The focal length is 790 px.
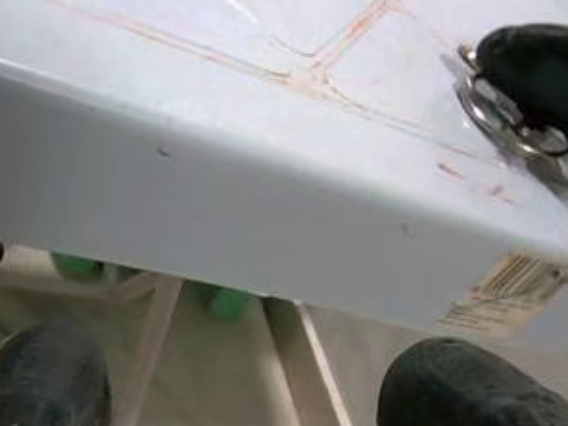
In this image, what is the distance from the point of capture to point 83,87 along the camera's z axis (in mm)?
144

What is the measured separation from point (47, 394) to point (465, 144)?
7.57 inches

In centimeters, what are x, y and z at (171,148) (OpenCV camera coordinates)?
(-2.3, -1.3, 15.8)

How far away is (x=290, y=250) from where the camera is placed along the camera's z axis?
0.190 meters

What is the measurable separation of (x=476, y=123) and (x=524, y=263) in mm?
56

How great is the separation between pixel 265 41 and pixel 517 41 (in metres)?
0.109

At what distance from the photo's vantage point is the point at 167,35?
0.596 feet

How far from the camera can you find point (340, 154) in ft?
0.626

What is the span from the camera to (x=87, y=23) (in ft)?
0.535

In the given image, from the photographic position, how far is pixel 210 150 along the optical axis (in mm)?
162

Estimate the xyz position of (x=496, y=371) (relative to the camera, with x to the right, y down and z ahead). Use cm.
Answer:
(2.4, 1.8, 9.0)

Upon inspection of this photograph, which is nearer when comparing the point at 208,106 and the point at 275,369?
the point at 208,106

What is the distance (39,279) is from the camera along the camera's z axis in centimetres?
101.1

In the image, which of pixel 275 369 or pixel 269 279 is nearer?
pixel 269 279

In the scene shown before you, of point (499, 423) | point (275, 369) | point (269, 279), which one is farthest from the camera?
point (275, 369)

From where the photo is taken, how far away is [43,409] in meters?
0.069

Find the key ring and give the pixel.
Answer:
[507,119]

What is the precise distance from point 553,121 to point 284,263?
0.133 meters
